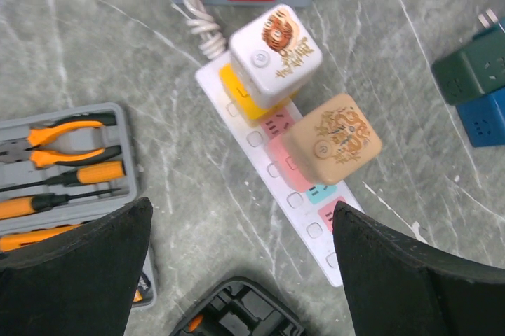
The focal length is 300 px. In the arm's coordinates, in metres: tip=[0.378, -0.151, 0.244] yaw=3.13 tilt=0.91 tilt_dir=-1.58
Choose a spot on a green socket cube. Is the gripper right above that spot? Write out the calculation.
Green socket cube: at (481, 68)
Going straight down, the gripper lands at: (251, 187)
Error right in the picture: about 0.243 m
Error up in the picture: about 0.130 m
Picture right, in the arm's axes = (cos(yaw), sin(yaw)) = (cos(3.13), sin(3.13)) = (-1.000, 0.012)
Picture up, in the arm's axes = (-sin(yaw), cos(yaw)) = (-0.012, -1.000)
Move = error right * picture right + error up * picture up = 0.243 * (-1.000, 0.012) + 0.130 * (-0.012, -1.000) = (-0.245, -0.127) m
New position = tip + move = (0.378, -0.151) + (-0.245, -0.127) = (0.133, -0.278) m
Length of the move = sqrt((-0.245)^2 + (-0.127)^2) = 0.276 m
Lined up (within 0.02 m)? 0.276 >= 0.02, so no
